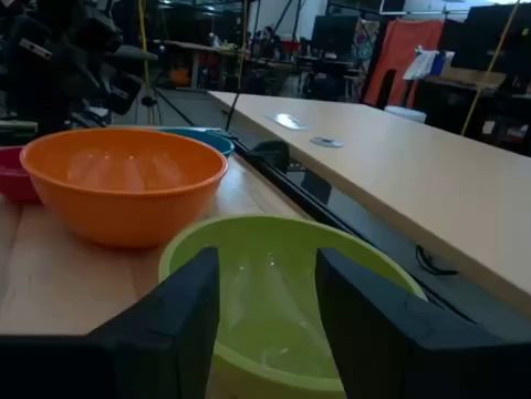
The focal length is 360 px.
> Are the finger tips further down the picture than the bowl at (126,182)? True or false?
True.
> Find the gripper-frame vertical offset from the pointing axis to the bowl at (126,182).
Down 92 mm.
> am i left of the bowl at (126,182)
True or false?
False.
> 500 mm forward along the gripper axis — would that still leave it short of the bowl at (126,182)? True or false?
False.
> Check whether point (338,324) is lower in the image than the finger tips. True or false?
True.
